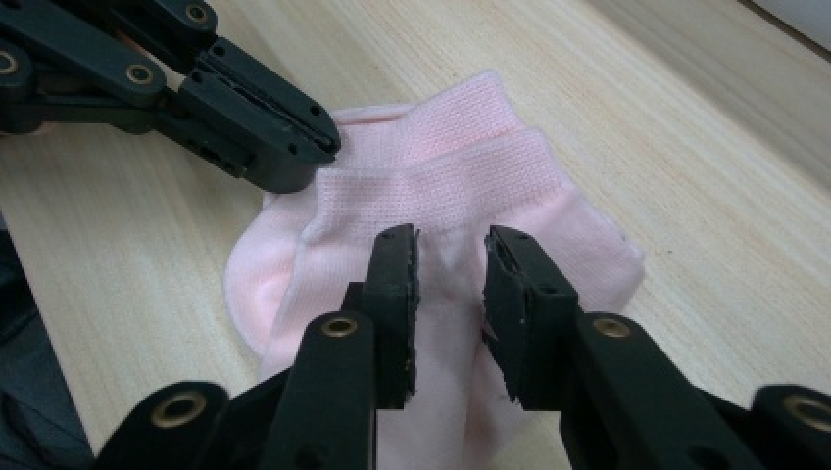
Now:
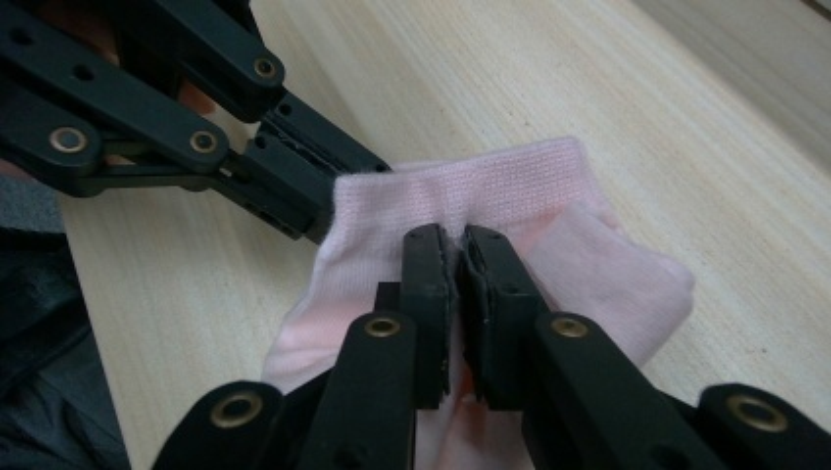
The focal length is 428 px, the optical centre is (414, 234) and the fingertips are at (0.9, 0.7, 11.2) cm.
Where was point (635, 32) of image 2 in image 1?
out of view
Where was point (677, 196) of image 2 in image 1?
[590, 128]
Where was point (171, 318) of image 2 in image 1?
[119, 277]
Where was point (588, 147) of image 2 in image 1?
[511, 93]
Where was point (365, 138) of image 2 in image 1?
[300, 85]
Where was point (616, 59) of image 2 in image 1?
[531, 16]
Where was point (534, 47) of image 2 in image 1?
[458, 9]
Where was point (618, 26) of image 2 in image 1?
out of view
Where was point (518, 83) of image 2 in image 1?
[445, 40]
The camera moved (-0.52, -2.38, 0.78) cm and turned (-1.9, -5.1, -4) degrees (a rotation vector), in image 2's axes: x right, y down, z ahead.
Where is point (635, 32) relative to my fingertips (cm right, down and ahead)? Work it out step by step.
Same point in image 1: out of view, so can't triangulate
Depth ≈ 14.7 cm
Right of the camera = (x - centre x) × depth / focal length = (635 - 414) × 14.7 / 428 = 7.6 cm
Down from the camera = (y - centre y) × depth / focal length = (32 - 234) × 14.7 / 428 = -6.9 cm
Offset = (right, down, depth) - fingertips = (7.6, -6.9, 14.7) - (0.9, 0.7, 11.2) = (6.7, -7.6, 3.5) cm
Between the fingers? no
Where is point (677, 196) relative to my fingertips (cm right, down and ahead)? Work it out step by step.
Same point in image 1: (590, 128)
Lens distortion: small
With the camera's turn undone = (590, 128) rotated by (1.9, 5.1, 4) degrees = (646, 122)
Shift in y = 122 - 196 = -74 px
Pixels from centre = 122 - 234 = -112 px
Depth = (focal length × move down - pixels from centre × move ahead) / shift = (428 × (-2.38) - (-112) × 0.78) / (-74) = (-1018.64 - (-87.36)) / (-74) = -931.28 / (-74) = 12.6 cm
Right of the camera = (x - centre x) × depth / focal length = (677 - 414) × 12.6 / 428 = 7.7 cm
Down from the camera = (y - centre y) × depth / focal length = (196 - 234) × 12.6 / 428 = -1.1 cm
Offset = (right, down, depth) - fingertips = (7.7, -1.1, 12.6) - (0.9, 0.7, 11.2) = (6.8, -1.8, 1.4) cm
Between the fingers? no
